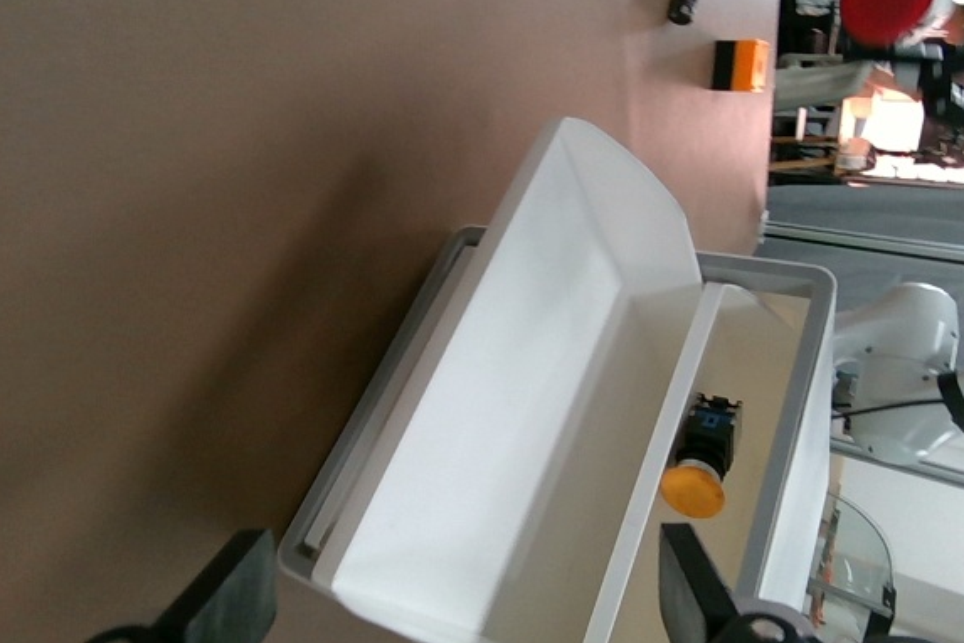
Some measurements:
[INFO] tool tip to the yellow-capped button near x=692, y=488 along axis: 21.5 centimetres
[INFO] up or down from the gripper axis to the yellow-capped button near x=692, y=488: down
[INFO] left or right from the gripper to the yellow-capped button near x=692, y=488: right
